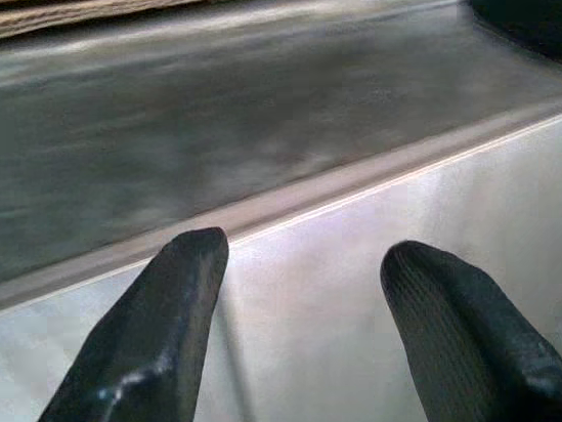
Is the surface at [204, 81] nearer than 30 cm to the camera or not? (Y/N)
Y
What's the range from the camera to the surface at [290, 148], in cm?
Roughly 17.1 cm from the viewpoint.
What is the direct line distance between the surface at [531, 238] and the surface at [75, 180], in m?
About 0.319 m, straight-line.
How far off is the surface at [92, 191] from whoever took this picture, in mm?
About 142 mm from the camera.
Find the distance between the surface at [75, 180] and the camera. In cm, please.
That's 13.7 cm.
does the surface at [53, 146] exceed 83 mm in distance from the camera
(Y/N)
Y
